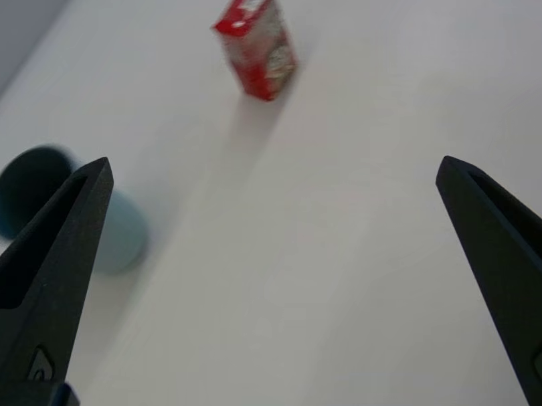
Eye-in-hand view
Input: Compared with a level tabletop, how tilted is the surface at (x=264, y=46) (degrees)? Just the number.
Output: 90
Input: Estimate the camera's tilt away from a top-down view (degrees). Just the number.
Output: 27
